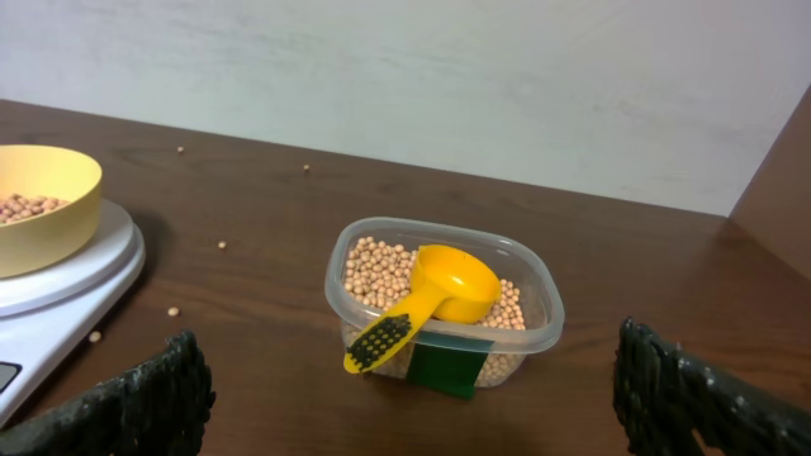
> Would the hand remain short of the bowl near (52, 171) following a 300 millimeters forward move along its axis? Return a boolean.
false
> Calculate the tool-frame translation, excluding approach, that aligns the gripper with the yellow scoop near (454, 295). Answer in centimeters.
right by 3.3 centimeters, down by 7.9 centimeters
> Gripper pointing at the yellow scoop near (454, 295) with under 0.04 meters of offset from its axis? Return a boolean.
false
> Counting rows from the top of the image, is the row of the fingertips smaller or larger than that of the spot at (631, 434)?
smaller
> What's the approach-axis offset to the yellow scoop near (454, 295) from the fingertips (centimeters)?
14.9 centimeters
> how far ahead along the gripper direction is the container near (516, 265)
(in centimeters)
21.3 centimeters
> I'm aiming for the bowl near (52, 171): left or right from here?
left
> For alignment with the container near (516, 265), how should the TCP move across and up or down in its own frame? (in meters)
right by 0.090 meters, down by 0.093 meters
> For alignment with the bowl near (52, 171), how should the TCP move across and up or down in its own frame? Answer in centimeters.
left by 26.8 centimeters, down by 2.0 centimeters
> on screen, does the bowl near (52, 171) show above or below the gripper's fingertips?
above
